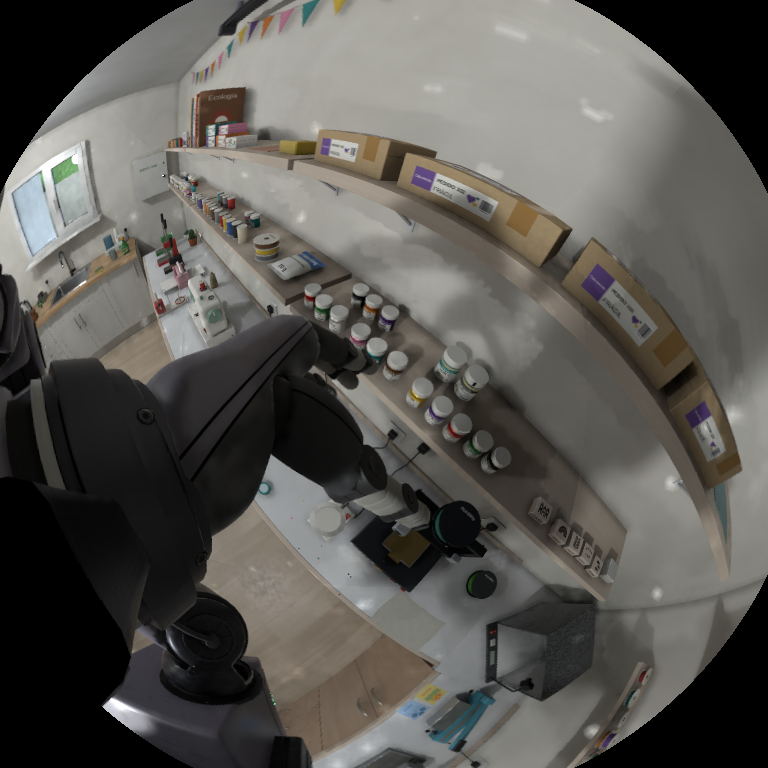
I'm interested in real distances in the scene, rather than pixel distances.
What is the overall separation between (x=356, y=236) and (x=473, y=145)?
381 mm

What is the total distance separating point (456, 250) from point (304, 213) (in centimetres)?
53.4

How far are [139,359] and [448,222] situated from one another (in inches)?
118.16

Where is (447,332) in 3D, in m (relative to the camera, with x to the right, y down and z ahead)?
(0.146, -0.119, 0.576)

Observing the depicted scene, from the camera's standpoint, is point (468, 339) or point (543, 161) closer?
point (543, 161)

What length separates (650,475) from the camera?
326 millimetres

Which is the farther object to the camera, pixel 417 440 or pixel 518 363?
pixel 417 440

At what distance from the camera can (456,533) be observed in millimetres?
572

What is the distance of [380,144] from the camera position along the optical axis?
0.749ft

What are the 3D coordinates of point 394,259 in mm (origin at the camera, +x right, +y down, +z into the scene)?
(25, -293, 561)

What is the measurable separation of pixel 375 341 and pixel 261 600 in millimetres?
1813

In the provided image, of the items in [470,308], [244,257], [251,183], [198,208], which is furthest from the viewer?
[198,208]

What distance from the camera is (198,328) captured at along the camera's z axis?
3.677ft

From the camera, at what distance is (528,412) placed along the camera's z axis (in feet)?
1.717

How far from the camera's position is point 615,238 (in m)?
0.230

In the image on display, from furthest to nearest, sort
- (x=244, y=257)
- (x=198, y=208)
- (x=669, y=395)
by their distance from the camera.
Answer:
(x=198, y=208)
(x=244, y=257)
(x=669, y=395)

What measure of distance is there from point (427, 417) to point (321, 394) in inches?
15.67

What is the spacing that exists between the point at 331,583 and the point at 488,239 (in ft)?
3.427

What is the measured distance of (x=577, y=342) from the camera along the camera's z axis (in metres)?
0.368

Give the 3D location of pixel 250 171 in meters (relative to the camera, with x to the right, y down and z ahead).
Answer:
(-0.560, -0.892, 0.721)

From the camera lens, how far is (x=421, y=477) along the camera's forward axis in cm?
103.2

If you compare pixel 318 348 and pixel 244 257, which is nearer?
pixel 318 348

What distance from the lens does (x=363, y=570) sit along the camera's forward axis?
2.557ft
